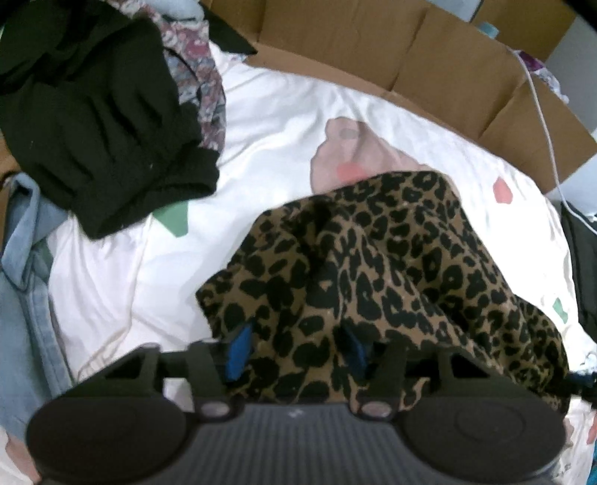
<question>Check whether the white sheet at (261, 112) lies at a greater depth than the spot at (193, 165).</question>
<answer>yep</answer>
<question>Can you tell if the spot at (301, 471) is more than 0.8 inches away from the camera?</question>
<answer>yep</answer>
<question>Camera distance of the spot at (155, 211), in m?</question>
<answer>0.239 metres</answer>
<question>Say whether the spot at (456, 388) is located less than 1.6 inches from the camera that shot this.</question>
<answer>nope</answer>
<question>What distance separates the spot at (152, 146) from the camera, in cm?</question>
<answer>22.2 centimetres</answer>
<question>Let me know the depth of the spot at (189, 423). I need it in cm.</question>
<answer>5.2 centimetres</answer>
